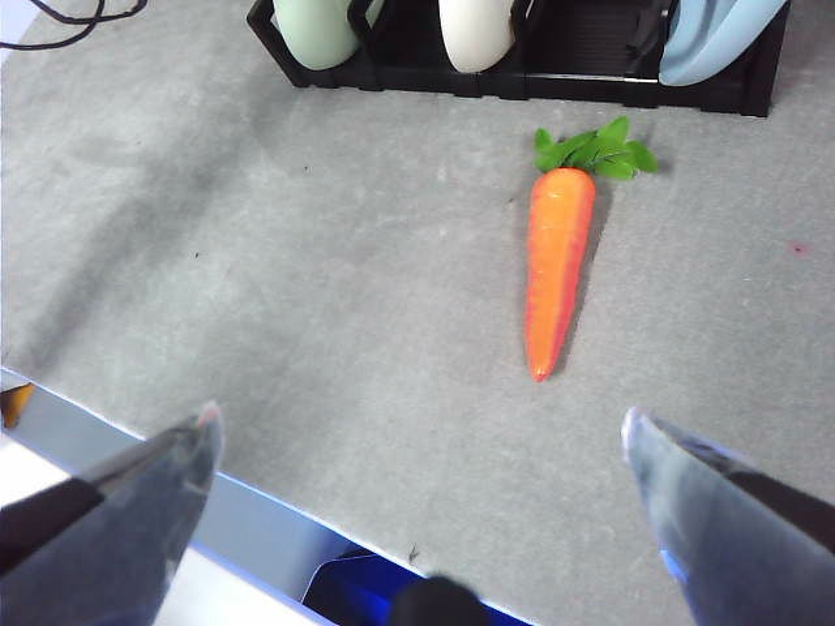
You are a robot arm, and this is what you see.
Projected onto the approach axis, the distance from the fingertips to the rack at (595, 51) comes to 37.2 centimetres.
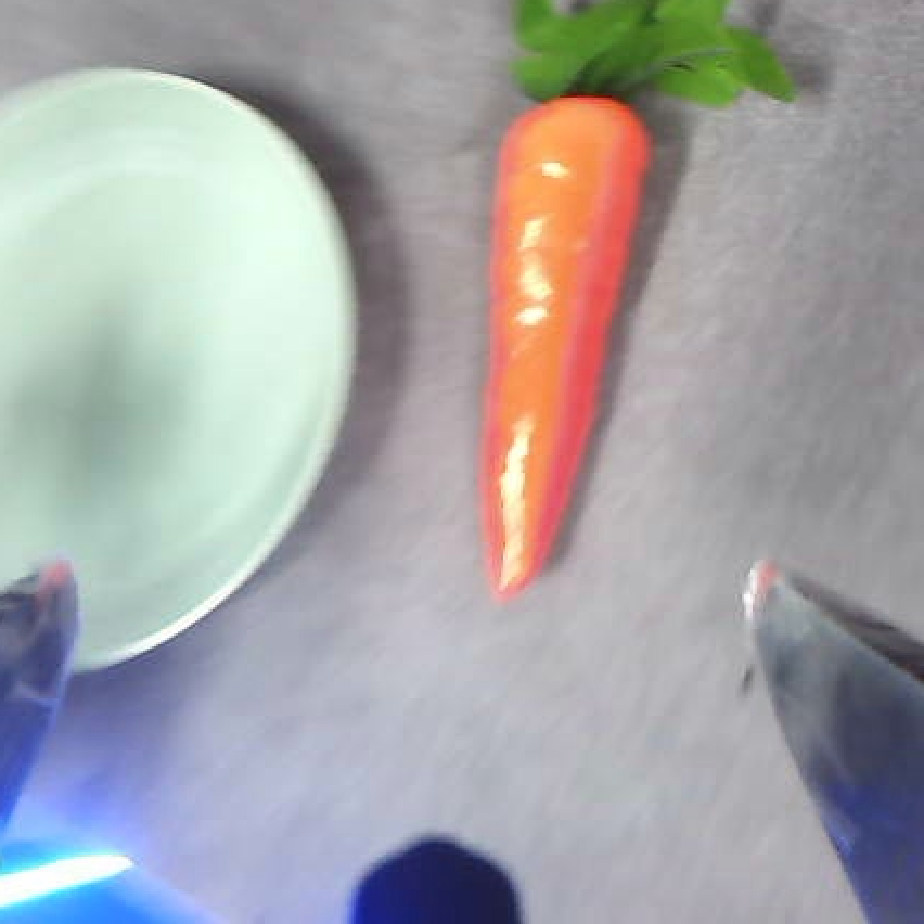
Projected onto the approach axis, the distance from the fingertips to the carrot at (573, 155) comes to 15.7 centimetres.
